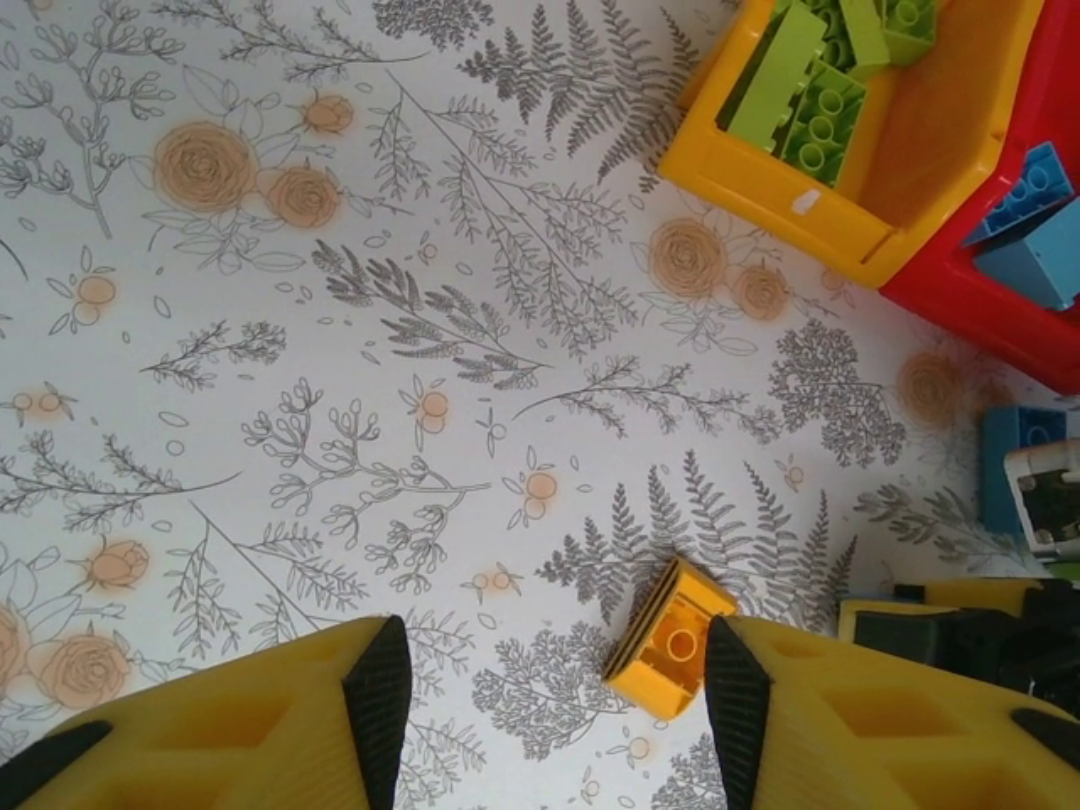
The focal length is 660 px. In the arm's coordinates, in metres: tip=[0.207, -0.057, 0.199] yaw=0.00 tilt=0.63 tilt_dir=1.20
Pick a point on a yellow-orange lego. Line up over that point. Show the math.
Yellow-orange lego: at (670, 642)
Going straight down, the gripper lands at: (439, 547)
Error right in the image ≈ 0.093 m
Error up in the image ≈ -0.041 m
Image right, in the arm's axes = (cos(yaw), sin(yaw)) = (cos(0.00), sin(0.00)) = (1.000, 0.000)
Image up, in the arm's axes = (-sin(yaw), cos(yaw)) = (0.000, 1.000)
Move = error right × image right + error up × image up = 0.093 × (1.000, 0.000) + (-0.041) × (0.000, 1.000) = (0.093, -0.041) m
Goal = tip + move = (0.207, -0.057) + (0.093, -0.041) = (0.300, -0.098) m
Length of the move = √(0.093² + (-0.041)²) = 0.102 m
Lined up before the move (within 0.02 m)? 0.102 ≥ 0.02, so no
